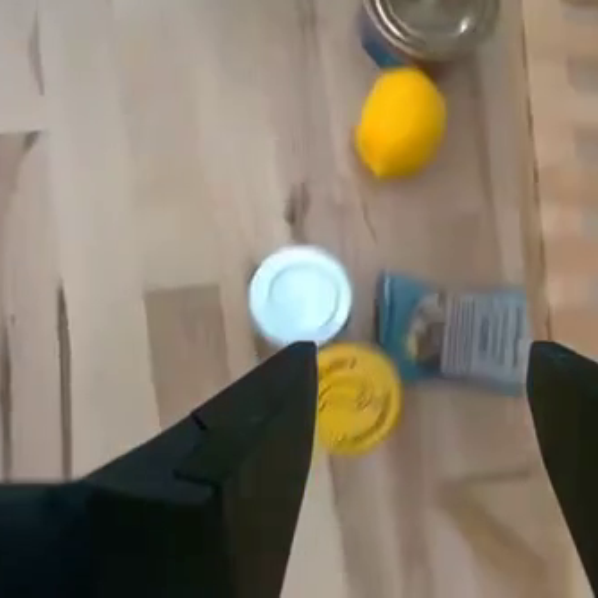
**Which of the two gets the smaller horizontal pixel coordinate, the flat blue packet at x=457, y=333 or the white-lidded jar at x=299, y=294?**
the white-lidded jar

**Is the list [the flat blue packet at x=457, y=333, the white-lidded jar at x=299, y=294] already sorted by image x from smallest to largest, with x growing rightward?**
no

